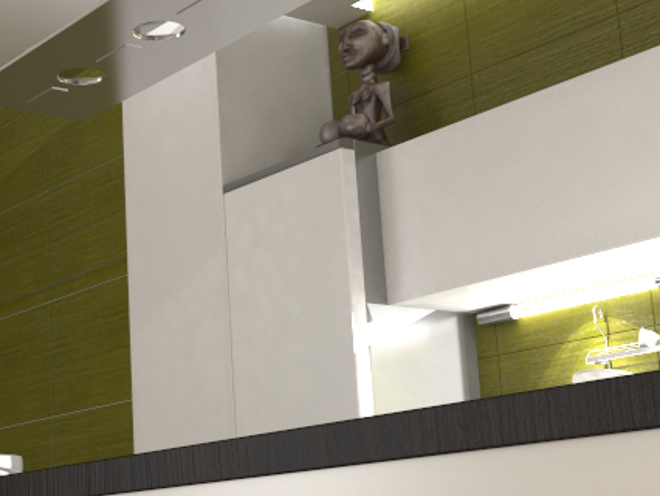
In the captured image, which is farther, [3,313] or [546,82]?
[3,313]

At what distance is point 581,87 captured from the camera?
333cm

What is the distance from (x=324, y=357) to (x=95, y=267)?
4.09ft

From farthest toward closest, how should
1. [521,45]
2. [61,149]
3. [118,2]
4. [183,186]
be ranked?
[61,149]
[183,186]
[521,45]
[118,2]

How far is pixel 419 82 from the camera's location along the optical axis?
4235mm

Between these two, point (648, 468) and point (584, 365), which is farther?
point (584, 365)

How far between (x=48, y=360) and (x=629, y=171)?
2.43m

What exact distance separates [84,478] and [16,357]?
10.1 feet

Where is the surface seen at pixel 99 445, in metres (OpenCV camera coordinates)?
(-0.77, 0.66, 4.54)

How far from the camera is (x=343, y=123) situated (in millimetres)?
4049

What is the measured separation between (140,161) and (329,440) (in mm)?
2982

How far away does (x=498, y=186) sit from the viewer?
3499 mm

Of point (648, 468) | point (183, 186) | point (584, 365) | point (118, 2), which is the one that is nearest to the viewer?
point (648, 468)

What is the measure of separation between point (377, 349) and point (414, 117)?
87 cm

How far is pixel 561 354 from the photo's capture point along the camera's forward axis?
3.72 m

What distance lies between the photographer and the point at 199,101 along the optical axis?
4292mm

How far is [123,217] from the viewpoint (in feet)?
15.0

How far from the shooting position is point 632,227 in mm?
3182

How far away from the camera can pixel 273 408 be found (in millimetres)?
3876

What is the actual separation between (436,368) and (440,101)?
0.84 m

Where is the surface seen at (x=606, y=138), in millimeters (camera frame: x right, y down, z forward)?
(638, -253, 3261)

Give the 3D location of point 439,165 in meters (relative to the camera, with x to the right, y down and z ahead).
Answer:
(0.29, -0.22, 3.66)

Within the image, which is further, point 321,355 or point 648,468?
point 321,355
